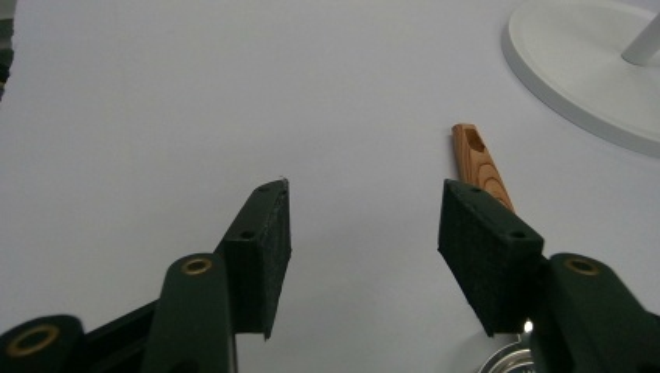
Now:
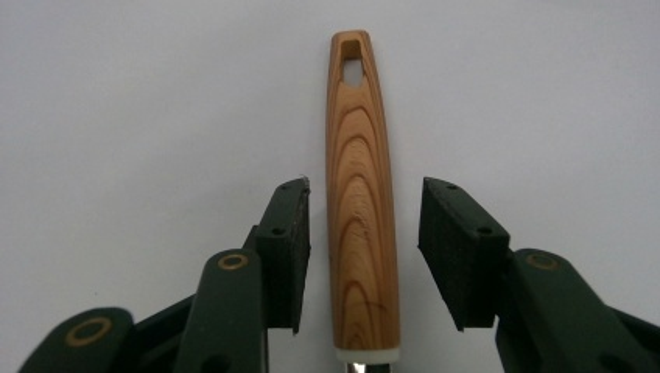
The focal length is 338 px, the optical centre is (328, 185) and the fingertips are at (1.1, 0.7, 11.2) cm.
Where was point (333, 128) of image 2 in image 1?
[472, 173]
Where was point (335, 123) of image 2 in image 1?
[474, 170]
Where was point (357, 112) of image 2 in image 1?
[487, 165]
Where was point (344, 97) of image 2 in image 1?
[477, 156]
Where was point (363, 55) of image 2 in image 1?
[479, 137]
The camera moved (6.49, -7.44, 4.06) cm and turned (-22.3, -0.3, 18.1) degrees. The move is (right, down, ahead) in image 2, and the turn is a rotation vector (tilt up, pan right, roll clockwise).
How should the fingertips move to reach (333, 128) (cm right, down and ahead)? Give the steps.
Match in image 1: (472, 173)
Lens distortion: small
Without the rotation = (472, 173) rotated by (22.3, 0.3, -18.1) degrees = (458, -19)
Parallax in y = -19 − 128 = -147 px
Pixels from centre = -19 − 185 = -204 px
Depth = (focal length × move down − pixels from centre × move ahead) ÷ parallax = (338 × (-7.44) − (-204) × 4.06) ÷ (-147) = (-2514.72 − (-828.24)) ÷ (-147) = -1686.48 ÷ (-147) = 11.5 cm
Right of the camera = (x − centre x) × depth ÷ focal length = (333 − 328) × 11.5 ÷ 338 = 0.2 cm
Down from the camera = (y − centre y) × depth ÷ focal length = (128 − 185) × 11.5 ÷ 338 = -1.9 cm
From the fingertips = (right, down, depth) − fingertips = (0.2, -1.9, 11.5) − (1.1, 0.7, 11.2) = (-0.9, -2.6, 0.3) cm
Would closing now pinch that exact spot? no
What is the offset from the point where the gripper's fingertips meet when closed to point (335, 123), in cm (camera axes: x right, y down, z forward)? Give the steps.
Match in image 1: (474, 170)
Lens distortion: small
Without the rotation = (474, 170) rotated by (22.3, 0.3, -18.1) degrees = (459, -23)
Parallax in y = -23 − 123 = -146 px
Pixels from centre = -23 − 185 = -208 px
Depth = (focal length × move down − pixels from centre × move ahead) ÷ parallax = (338 × (-7.44) − (-208) × 4.06) ÷ (-146) = (-2514.72 − (-844.48)) ÷ (-146) = -1670.24 ÷ (-146) = 11.4 cm
Right of the camera = (x − centre x) × depth ÷ focal length = (335 − 328) × 11.4 ÷ 338 = 0.2 cm
Down from the camera = (y − centre y) × depth ÷ focal length = (123 − 185) × 11.4 ÷ 338 = -2.1 cm
From the fingertips = (right, down, depth) − fingertips = (0.2, -2.1, 11.4) − (1.1, 0.7, 11.2) = (-0.9, -2.8, 0.2) cm
Would closing now pinch that exact spot? no
